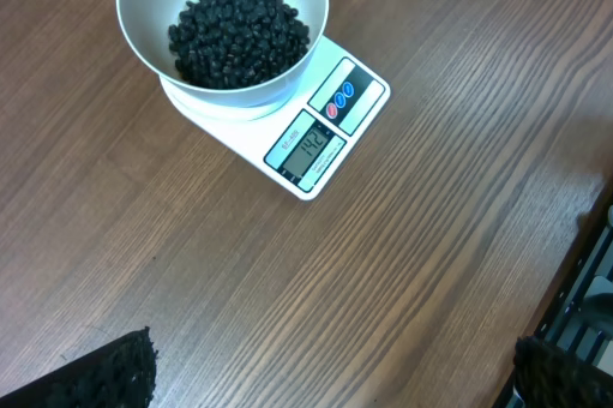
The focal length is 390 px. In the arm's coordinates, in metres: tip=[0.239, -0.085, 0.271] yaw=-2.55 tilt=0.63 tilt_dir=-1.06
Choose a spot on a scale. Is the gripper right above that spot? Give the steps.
Scale: at (299, 139)
Going straight down, the gripper lands at: (324, 301)
Error right in the picture ≈ -0.028 m
Error up in the picture ≈ 0.156 m
Picture right, in the arm's axes = (cos(yaw), sin(yaw)) = (cos(-2.55), sin(-2.55)) = (-0.830, -0.558)
Picture up, in the arm's axes = (-sin(yaw), cos(yaw)) = (0.558, -0.830)
Move = error right * picture right + error up * picture up = -0.028 * (-0.830, -0.558) + 0.156 * (0.558, -0.830) = (0.110, -0.114) m
Goal = tip + move = (0.239, -0.085) + (0.110, -0.114) = (0.349, -0.199) m
Length of the move = sqrt(0.110^2 + (-0.114)^2) = 0.158 m
Lined up (within 0.02 m)? 0.158 >= 0.02, so no
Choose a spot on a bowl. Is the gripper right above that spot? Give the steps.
Bowl: at (155, 22)
Going straight down, the gripper lands at: (324, 301)
Error right in the picture ≈ -0.154 m
Error up in the picture ≈ 0.244 m
Picture right, in the arm's axes = (cos(yaw), sin(yaw)) = (cos(-2.55), sin(-2.55)) = (-0.830, -0.558)
Picture up, in the arm's axes = (-sin(yaw), cos(yaw)) = (0.558, -0.830)
Move = error right * picture right + error up * picture up = -0.154 * (-0.830, -0.558) + 0.244 * (0.558, -0.830) = (0.264, -0.117) m
Goal = tip + move = (0.239, -0.085) + (0.264, -0.117) = (0.503, -0.202) m
Length of the move = sqrt(0.264^2 + (-0.117)^2) = 0.289 m
Lined up (within 0.02 m)? 0.289 >= 0.02, so no
